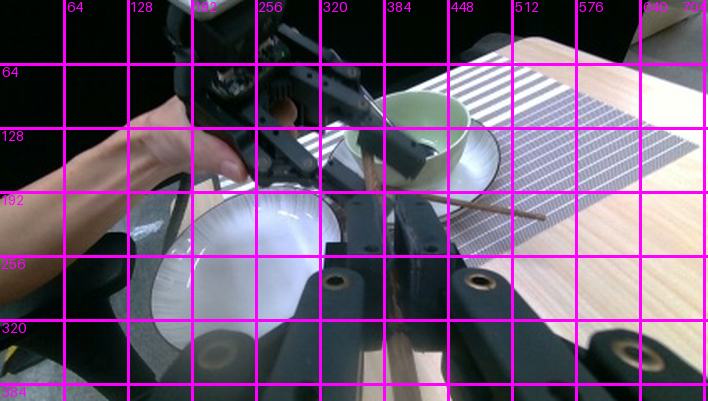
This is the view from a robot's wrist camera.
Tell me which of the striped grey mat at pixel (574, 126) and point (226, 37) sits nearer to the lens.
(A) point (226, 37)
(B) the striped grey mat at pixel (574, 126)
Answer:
A
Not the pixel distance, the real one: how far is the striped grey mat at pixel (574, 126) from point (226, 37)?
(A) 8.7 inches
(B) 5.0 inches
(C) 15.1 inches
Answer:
C
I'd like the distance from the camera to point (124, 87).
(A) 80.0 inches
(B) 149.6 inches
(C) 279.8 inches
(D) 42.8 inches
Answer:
D
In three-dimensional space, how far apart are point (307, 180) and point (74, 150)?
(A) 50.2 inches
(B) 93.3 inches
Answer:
A
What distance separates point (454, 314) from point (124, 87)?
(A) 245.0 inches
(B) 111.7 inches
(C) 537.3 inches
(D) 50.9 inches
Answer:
D
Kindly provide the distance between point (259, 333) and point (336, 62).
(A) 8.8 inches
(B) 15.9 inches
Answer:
A
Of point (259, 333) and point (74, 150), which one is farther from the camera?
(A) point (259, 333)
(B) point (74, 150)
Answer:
B
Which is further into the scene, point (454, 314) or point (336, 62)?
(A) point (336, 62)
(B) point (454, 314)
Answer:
A
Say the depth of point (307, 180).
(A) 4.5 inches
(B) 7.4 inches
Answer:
B
